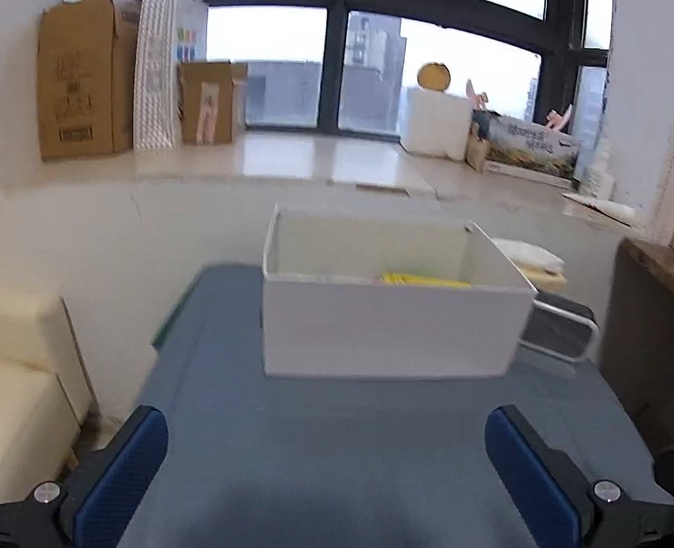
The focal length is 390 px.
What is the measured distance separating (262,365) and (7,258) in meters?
0.717

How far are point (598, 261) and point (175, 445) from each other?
860mm

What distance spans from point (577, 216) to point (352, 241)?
507 millimetres

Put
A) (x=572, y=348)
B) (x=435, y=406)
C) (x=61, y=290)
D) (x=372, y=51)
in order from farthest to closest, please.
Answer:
(x=372, y=51) → (x=61, y=290) → (x=572, y=348) → (x=435, y=406)

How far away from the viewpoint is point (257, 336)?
456 millimetres

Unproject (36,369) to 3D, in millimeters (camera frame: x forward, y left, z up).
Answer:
(648, 667, -201)

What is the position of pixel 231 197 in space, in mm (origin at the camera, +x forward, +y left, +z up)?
(629, 178, 130)

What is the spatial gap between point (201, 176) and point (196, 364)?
0.348m

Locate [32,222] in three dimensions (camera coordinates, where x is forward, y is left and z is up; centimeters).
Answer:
(61.1, 62.6, 11.8)

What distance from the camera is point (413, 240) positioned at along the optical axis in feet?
1.823

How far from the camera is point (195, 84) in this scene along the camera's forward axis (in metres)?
0.806

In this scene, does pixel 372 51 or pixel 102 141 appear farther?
pixel 372 51

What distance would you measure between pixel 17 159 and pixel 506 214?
3.459ft

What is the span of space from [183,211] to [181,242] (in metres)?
0.058

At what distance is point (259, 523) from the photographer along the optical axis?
245mm

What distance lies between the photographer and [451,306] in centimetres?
37.1

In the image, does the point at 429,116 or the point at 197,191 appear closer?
the point at 197,191

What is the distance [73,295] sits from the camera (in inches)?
27.41

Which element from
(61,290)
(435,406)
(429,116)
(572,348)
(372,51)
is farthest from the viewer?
(372,51)

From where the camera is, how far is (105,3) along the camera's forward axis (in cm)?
56.8

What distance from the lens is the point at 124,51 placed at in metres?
0.668

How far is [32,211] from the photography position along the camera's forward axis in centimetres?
60.1
